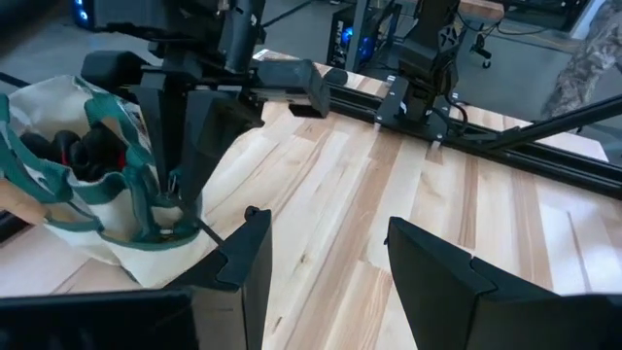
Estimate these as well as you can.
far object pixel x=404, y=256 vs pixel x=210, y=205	pixel x=210, y=205
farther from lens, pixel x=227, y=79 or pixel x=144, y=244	pixel x=144, y=244
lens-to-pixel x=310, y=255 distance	14.4 inches
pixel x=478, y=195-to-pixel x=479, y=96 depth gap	81.1 inches
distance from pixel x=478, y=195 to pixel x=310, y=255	11.0 inches
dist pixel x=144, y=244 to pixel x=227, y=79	6.0 inches
